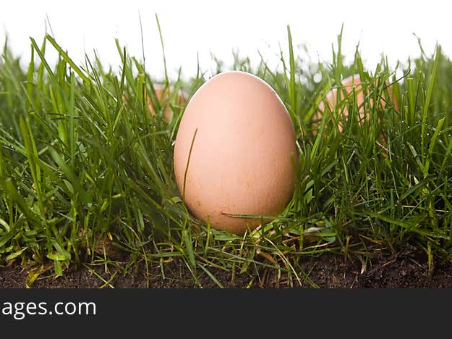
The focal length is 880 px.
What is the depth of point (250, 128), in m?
0.30
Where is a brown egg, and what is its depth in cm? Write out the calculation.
Pixel: (236, 152)
Edge pixels: (236, 71), (237, 233)
Size in the image = sqrt((237 - 236)^2 + (233 - 71)^2) = 162 px
Real size ≈ 5.6 cm
Distance from the camera = focal length * real size / size in the image = 880 * 5.6 / 162 = 30.4 cm
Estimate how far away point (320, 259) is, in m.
0.31
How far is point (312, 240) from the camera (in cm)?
31.5
